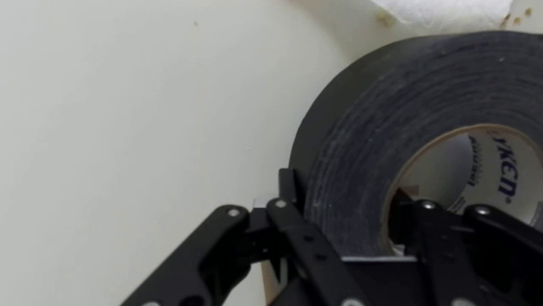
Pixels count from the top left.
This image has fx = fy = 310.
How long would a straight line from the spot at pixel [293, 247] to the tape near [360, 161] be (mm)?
Around 47 millimetres
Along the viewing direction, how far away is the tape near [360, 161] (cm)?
Around 12.0 centimetres
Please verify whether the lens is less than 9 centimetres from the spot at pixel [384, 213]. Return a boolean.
False
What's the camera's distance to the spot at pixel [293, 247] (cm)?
Around 9.2 centimetres
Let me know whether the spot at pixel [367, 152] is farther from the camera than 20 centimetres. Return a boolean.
False
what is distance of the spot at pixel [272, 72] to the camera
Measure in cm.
Around 18.8 centimetres
